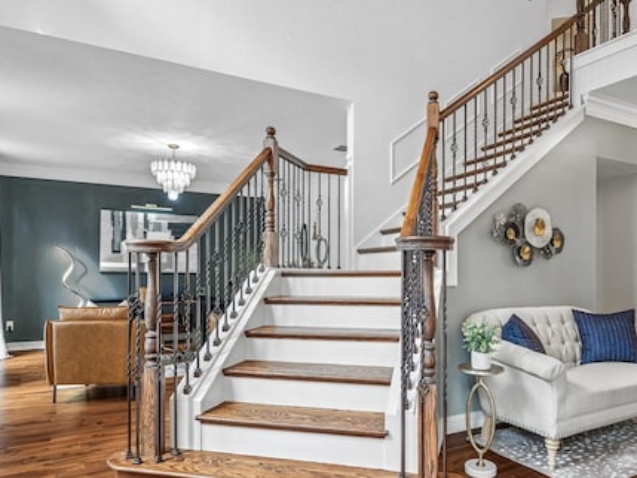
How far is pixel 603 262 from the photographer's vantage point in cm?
532

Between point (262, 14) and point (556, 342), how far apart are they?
144 inches

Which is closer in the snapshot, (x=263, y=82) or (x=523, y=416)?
(x=523, y=416)

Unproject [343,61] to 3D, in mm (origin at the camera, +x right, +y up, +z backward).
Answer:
(256, 1662, -4479)

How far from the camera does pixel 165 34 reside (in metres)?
3.86

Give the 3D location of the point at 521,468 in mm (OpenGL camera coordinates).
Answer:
(1226, -1381, -2674)

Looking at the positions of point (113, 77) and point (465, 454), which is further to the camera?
point (113, 77)

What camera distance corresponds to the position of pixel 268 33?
420 centimetres

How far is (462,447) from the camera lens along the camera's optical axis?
9.94 ft

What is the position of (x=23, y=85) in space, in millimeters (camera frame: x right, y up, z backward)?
(-2534, 1326, -4430)

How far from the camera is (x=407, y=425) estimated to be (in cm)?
220

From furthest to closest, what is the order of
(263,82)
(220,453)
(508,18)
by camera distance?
(508,18)
(263,82)
(220,453)

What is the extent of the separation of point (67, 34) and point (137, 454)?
2888mm

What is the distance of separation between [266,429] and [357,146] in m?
2.88

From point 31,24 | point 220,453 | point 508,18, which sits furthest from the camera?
point 508,18

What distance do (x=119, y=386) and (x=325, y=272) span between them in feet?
8.82

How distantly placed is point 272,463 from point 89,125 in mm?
4607

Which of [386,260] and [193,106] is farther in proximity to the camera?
[193,106]

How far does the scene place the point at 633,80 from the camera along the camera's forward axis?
12.6ft

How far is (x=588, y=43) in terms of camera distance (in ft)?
14.3

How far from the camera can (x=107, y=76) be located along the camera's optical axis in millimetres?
4180

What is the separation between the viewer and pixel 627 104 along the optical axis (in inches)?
170

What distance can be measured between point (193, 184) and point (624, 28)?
6.61m
